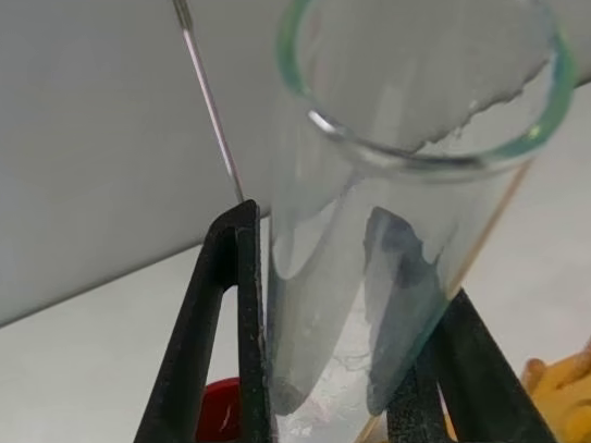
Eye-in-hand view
How far does the spot at (x=480, y=389) lie from the point of view of this shot (cm)? Leave out the unit.
Answer: 9.0
How far does the spot at (x=491, y=275) lie from the point of view of this shot (cm)? Leave out the unit.
Answer: 40.1
How far does the spot at (x=187, y=133) lie from the point of view of this shot (cm)? Leave out the unit.
Answer: 36.1
How far does the spot at (x=561, y=234) lie from the point of view of this shot (cm)? Leave out the unit.
Answer: 41.0
How far does the spot at (x=113, y=168) lie from the point of view of this shot (cm)? Leave out the unit.
Answer: 35.7
How far does the spot at (x=14, y=194) lie from the point of view of this shot (cm)? Leave out the unit.
Answer: 34.4
Checking: how far is the spot at (x=120, y=177) from my camera right now (cm)? Leave out the unit.
Answer: 36.5
